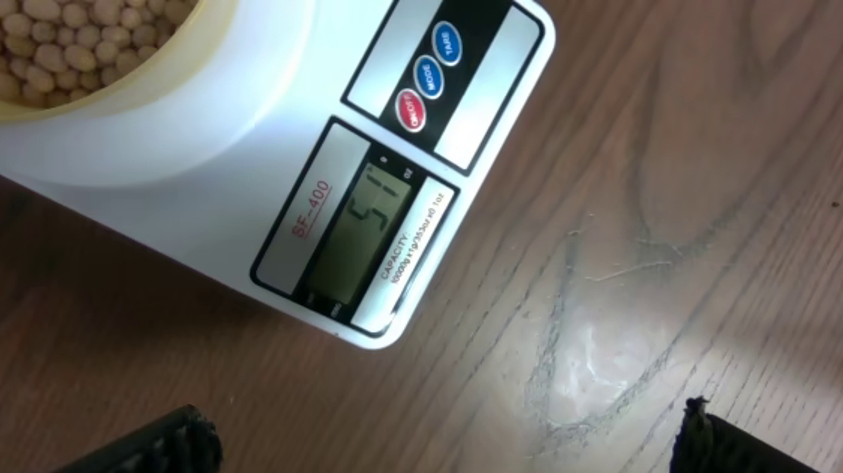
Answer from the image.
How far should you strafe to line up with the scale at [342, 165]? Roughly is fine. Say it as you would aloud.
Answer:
left four centimetres
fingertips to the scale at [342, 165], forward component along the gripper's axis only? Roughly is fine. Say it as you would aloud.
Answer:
eleven centimetres
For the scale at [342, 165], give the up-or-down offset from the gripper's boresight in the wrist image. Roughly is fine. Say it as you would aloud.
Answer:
up three centimetres
